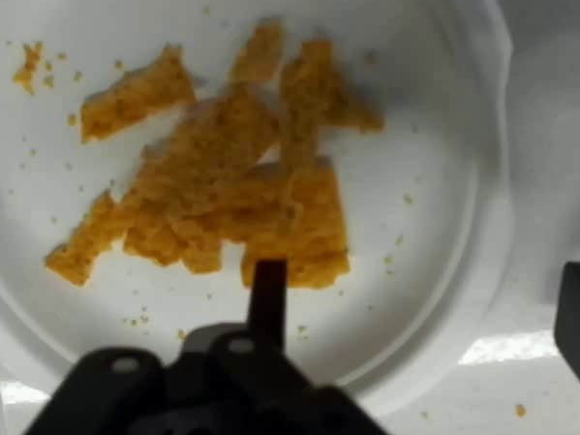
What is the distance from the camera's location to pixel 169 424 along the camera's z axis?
11.2 cm

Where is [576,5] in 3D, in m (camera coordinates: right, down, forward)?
(0.061, -0.046, 0.153)

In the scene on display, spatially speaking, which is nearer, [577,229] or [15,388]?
[577,229]

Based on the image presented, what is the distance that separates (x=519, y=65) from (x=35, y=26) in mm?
114

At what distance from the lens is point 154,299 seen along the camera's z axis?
19.1 centimetres

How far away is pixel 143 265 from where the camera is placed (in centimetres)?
18.8

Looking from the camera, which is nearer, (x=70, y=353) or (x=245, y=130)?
(x=245, y=130)

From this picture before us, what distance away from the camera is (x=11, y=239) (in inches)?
7.39

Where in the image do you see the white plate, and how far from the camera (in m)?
[418, 170], 0.168 m

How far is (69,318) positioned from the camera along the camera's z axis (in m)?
0.192

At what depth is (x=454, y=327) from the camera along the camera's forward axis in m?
0.168

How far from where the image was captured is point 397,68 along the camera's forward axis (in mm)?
162

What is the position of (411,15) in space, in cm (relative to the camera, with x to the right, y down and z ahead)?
(2.6, -4.4, 15.6)

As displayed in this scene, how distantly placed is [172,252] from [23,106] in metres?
0.052

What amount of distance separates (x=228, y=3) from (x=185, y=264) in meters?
0.066

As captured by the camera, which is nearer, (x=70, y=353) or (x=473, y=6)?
(x=473, y=6)

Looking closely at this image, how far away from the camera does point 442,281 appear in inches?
6.68

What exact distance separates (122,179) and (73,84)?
26mm
